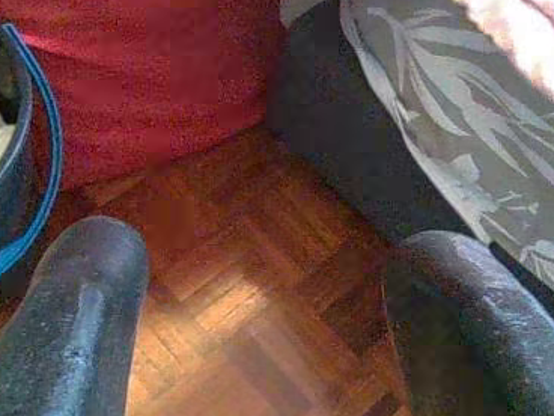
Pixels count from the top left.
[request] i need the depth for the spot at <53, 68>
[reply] About 0.636 m from the camera.
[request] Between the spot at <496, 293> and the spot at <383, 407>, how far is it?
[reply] It's about 0.727 m.
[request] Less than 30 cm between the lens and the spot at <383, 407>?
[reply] no
